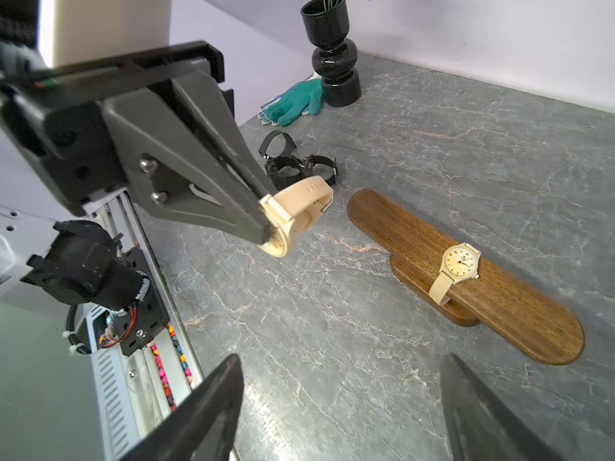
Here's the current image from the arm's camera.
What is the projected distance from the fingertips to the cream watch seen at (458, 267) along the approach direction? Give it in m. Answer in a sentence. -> Ignoring sideways offset, the cream watch seen at (458, 267) is ahead of the fingertips along the tool axis by 0.142 m.
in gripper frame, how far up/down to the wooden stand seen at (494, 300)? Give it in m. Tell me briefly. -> Go 0.072 m down.
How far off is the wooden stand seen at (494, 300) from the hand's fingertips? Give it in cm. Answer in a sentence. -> Distance from the claw tips to the wooden stand seen at (494, 300) is estimated at 19.5 cm.
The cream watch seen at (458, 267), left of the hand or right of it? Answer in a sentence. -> In the photo, the cream watch seen at (458, 267) is found to the right of the gripper.
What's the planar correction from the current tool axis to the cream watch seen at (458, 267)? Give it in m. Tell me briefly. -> Go 0.112 m right and 0.057 m down.
